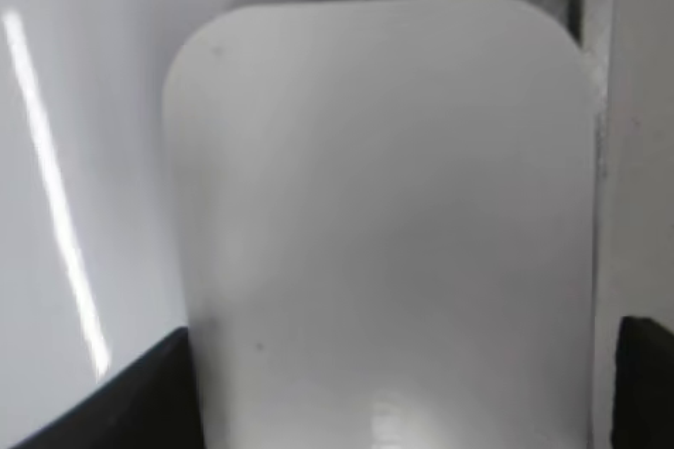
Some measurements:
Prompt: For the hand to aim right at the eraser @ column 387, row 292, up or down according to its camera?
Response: Up from the camera's view.

